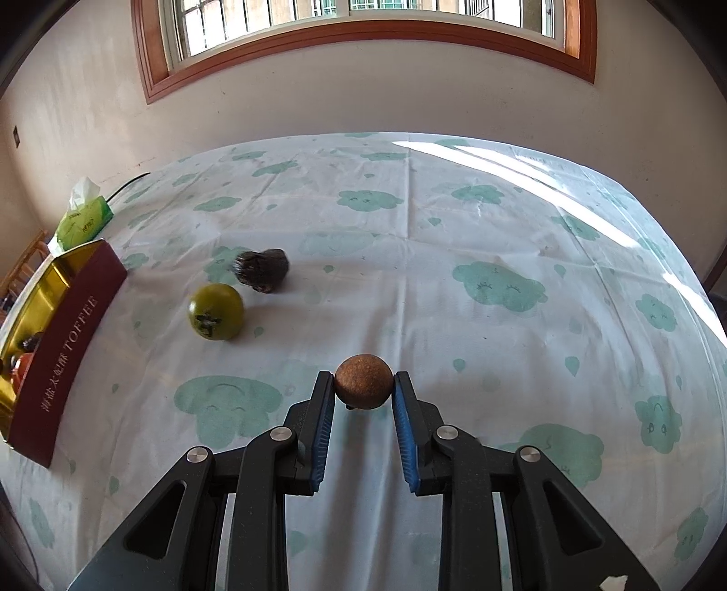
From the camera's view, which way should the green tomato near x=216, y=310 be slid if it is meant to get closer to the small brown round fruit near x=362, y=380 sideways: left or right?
right
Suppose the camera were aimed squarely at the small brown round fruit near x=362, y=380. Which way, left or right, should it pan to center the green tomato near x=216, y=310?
left
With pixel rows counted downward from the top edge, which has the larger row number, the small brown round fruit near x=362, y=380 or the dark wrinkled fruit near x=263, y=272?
the small brown round fruit
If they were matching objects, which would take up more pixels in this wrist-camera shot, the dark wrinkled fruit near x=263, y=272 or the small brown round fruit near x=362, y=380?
the small brown round fruit
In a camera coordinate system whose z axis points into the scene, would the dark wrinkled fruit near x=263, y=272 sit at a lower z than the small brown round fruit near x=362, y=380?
no
